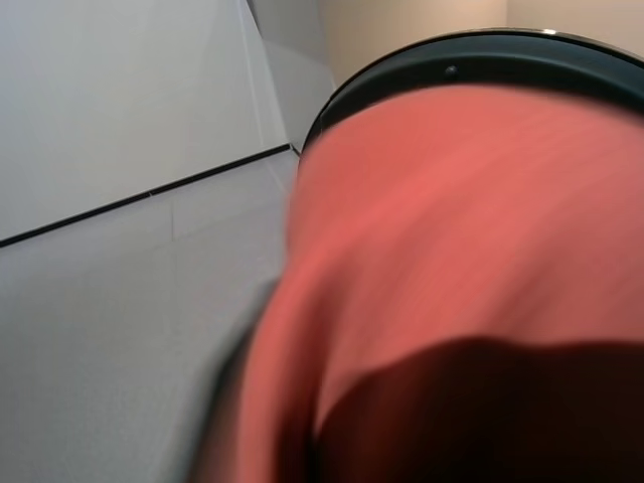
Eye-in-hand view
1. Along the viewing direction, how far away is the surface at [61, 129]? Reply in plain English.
The estimated depth of the surface at [61, 129] from the camera is 132cm.
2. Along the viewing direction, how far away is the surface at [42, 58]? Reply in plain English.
The estimated depth of the surface at [42, 58] from the camera is 119cm.
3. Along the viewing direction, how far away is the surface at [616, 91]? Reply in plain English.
The estimated depth of the surface at [616, 91] from the camera is 25cm.
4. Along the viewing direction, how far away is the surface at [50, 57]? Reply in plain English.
The estimated depth of the surface at [50, 57] from the camera is 120cm.
